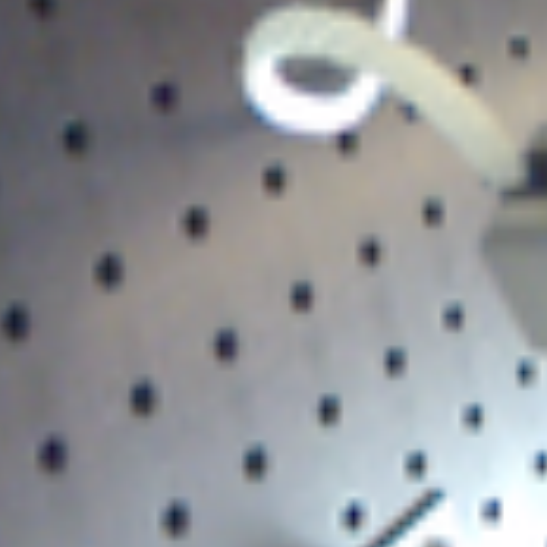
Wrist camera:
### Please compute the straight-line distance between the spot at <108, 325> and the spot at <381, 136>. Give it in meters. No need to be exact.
Best guess: 0.09 m.

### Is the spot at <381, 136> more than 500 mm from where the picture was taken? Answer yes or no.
No.

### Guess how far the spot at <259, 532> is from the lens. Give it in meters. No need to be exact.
The camera is 0.25 m from the spot at <259, 532>.

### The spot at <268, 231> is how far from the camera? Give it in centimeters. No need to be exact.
That's 25 cm.

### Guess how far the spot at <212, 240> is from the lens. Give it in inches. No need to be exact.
It's about 10 in away.

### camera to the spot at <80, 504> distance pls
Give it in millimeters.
The spot at <80, 504> sits about 227 mm away.

